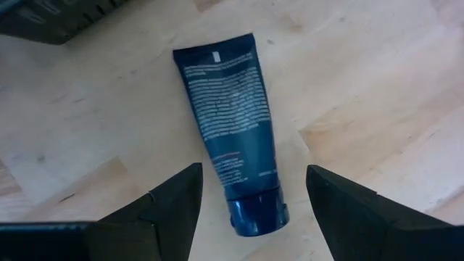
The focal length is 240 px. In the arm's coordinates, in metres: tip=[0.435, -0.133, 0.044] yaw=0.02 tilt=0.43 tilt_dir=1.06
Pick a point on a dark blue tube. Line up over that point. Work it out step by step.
Dark blue tube: at (228, 145)
Going straight down, the gripper lands at: (255, 173)
Gap right in the picture ≈ -0.012 m
Gap up in the picture ≈ 0.013 m
Picture right, in the arm's axes = (cos(yaw), sin(yaw)) = (cos(0.02), sin(0.02)) = (1.000, 0.020)
Picture up, in the arm's axes = (-sin(yaw), cos(yaw)) = (-0.020, 1.000)
Move = gap right × picture right + gap up × picture up = -0.012 × (1.000, 0.020) + 0.013 × (-0.020, 1.000) = (-0.012, 0.013) m
New position = tip + move = (0.435, -0.133) + (-0.012, 0.013) = (0.423, -0.120) m
Distance to move = √((-0.012)² + 0.013²) = 0.018 m
Lined up already (within 0.02 m)? 0.018 < 0.02, so yes
